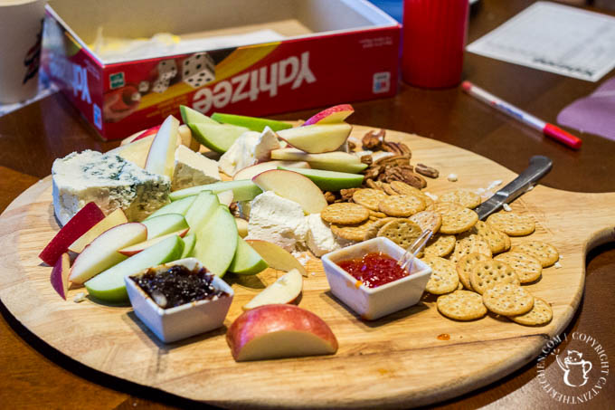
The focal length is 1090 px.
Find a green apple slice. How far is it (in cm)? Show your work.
Location: (130, 267)
Edge pixels: (90, 295), (183, 241)
Apparent span = √((183 − 90)² + (295 − 241)²) = 108 px
True span ≈ 7.5 cm
Depth = focal length × true span ÷ apparent span = 1090 × 7.5 ÷ 108 = 75.7 cm
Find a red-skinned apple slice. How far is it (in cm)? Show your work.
Location: (279, 334)
Edge pixels: (226, 334), (333, 334)
Apparent span = 333 − 226 = 107 px
True span ≈ 6.9 cm
Depth = focal length × true span ÷ apparent span = 1090 × 6.9 ÷ 107 = 70.3 cm
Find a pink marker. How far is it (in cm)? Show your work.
Location: (523, 116)
Edge pixels: (461, 84), (580, 146)
Apparent span = √((580 − 461)² + (146 − 84)²) = 134 px
True span ≈ 13.3 cm
Depth = focal length × true span ÷ apparent span = 1090 × 13.3 ÷ 134 = 108.2 cm
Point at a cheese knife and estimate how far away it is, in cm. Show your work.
Location: (516, 185)
Edge pixels: (478, 216), (550, 158)
Apparent span = √((550 − 478)² + (216 − 158)²) = 92 px
True span ≈ 7.6 cm
Depth = focal length × true span ÷ apparent span = 1090 × 7.6 ÷ 92 = 90.0 cm
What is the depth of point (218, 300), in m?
0.717
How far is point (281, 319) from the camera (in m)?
0.709
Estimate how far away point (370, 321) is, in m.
0.752
